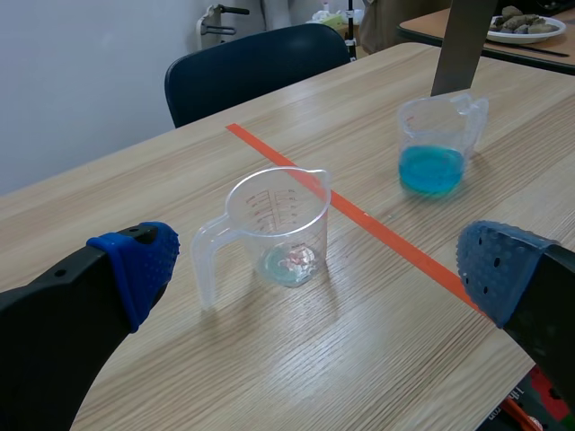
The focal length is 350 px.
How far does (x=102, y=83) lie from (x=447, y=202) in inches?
67.92

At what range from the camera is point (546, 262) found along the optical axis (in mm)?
76

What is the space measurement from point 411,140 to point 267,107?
34.8cm

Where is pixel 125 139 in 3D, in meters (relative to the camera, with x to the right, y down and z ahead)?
(-0.846, -0.429, 1.809)

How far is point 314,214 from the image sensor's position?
349 millimetres

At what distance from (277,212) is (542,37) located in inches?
29.03

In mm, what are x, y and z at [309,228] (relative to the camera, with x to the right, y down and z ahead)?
(16, 5, 286)

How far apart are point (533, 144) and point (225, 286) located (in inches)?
17.85

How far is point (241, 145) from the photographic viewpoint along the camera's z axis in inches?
22.40

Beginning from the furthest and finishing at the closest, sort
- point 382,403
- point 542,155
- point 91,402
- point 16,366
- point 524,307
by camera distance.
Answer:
point 542,155 → point 91,402 → point 382,403 → point 524,307 → point 16,366

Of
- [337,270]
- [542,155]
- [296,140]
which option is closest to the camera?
[337,270]

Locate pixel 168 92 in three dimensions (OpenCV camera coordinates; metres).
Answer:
(-0.232, -0.251, 0.673)

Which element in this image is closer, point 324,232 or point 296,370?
point 296,370

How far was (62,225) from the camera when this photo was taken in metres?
0.46

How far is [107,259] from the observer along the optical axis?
83mm

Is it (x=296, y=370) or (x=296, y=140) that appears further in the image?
(x=296, y=140)

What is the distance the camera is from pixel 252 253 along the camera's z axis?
0.32m

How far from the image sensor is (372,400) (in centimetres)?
26.2

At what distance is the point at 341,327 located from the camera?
30.9 centimetres

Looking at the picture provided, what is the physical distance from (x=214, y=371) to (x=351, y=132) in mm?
411

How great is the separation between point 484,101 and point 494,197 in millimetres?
115

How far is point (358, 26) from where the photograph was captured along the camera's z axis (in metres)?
1.98

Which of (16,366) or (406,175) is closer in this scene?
(16,366)
